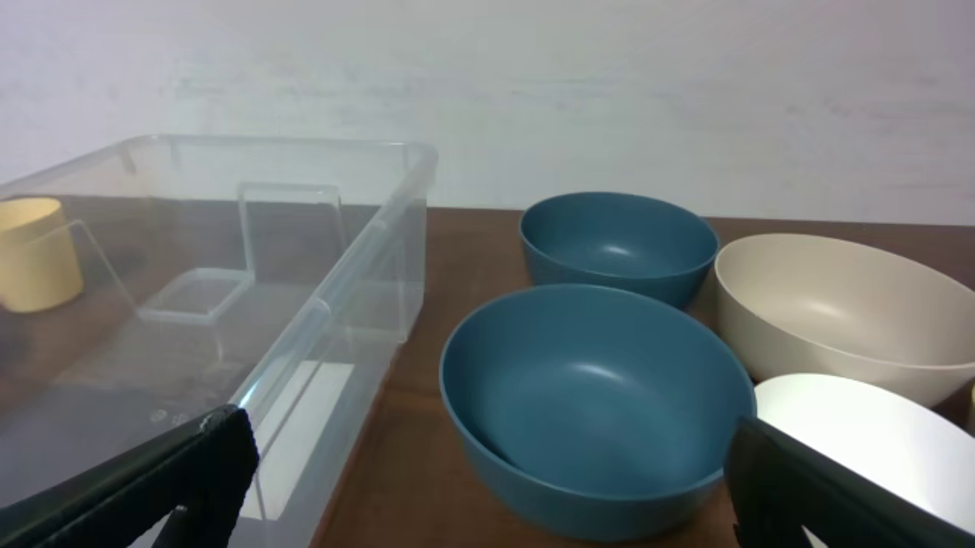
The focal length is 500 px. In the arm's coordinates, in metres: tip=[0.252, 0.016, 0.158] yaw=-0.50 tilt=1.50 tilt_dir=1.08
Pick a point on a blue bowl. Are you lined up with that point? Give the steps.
Blue bowl: pixel (597, 390)
Going straight down, the gripper lands: below the picture
Error right in the picture ≈ 0.068 m
Error up in the picture ≈ 0.191 m
Picture right, in the arm's axes = (cos(yaw), sin(yaw)) = (cos(-0.50), sin(-0.50)) = (0.878, -0.479)
Picture up, in the arm's axes = (-sin(yaw), cos(yaw)) = (0.479, 0.878)
Move = error right × picture right + error up × picture up = 0.068 × (0.878, -0.479) + 0.191 × (0.479, 0.878) = (0.151, 0.135) m
Target = tip + move = (0.252, 0.016) + (0.151, 0.135) = (0.403, 0.151) m
Length of the move = √(0.151² + 0.135²) = 0.203 m
Lined up (within 0.02 m)? 0.203 ≥ 0.02, so no
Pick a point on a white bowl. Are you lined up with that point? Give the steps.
White bowl: pixel (834, 309)
Going straight down, the gripper lands: below the picture
Error right in the picture ≈ 0.282 m
Error up in the picture ≈ 0.282 m
Picture right, in the arm's axes = (cos(yaw), sin(yaw)) = (cos(-0.50), sin(-0.50)) = (0.878, -0.479)
Picture up, in the arm's axes = (-sin(yaw), cos(yaw)) = (0.479, 0.878)
Move = error right × picture right + error up × picture up = 0.282 × (0.878, -0.479) + 0.282 × (0.479, 0.878) = (0.383, 0.113) m
Target = tip + move = (0.252, 0.016) + (0.383, 0.113) = (0.635, 0.129) m
Length of the move = √(0.383² + 0.113²) = 0.399 m
Lined up (within 0.02 m)? 0.399 ≥ 0.02, so no
